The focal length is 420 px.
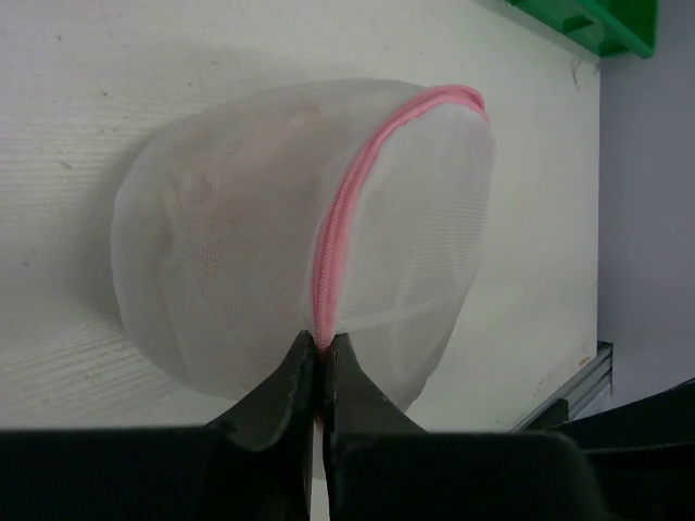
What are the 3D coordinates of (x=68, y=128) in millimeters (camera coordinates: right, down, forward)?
(-136, -65, 200)

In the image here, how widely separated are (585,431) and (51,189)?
24.6cm

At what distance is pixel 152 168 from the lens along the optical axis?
0.221 m

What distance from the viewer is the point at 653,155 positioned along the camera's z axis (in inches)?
24.93

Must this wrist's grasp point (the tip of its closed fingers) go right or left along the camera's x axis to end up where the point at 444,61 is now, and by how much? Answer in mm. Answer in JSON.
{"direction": "right", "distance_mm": 90}

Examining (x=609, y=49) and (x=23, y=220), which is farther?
(x=609, y=49)

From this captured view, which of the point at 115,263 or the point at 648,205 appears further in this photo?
the point at 648,205

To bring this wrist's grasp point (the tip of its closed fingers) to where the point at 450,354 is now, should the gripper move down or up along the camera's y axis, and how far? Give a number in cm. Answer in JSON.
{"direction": "down", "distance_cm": 6.6}

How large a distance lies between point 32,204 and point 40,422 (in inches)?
4.10

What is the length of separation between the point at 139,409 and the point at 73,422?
0.031 m

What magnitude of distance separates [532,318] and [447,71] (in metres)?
0.320

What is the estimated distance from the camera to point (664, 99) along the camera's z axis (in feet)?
2.009

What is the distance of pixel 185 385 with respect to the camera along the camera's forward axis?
0.246 m

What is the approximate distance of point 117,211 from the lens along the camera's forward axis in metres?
0.215

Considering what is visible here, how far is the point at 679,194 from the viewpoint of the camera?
0.622 m

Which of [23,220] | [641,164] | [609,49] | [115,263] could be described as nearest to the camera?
[23,220]

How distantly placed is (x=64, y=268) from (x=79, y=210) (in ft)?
0.096

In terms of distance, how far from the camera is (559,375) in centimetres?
60.9

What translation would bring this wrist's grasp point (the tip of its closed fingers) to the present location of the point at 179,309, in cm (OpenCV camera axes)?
(-8.4, 0.0, 7.4)

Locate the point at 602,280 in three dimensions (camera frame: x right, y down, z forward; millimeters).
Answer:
(422, 28, 716)

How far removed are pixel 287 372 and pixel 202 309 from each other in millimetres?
132

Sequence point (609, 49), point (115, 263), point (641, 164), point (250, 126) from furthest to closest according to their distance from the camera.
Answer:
1. point (641, 164)
2. point (609, 49)
3. point (250, 126)
4. point (115, 263)

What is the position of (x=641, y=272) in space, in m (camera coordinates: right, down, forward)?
(0.462, 0.014, 0.676)

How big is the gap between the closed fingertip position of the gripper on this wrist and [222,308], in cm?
8.9

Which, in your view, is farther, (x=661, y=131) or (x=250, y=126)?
(x=661, y=131)

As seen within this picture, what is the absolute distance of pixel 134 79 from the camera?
8.52 inches

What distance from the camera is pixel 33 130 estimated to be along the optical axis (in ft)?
0.626
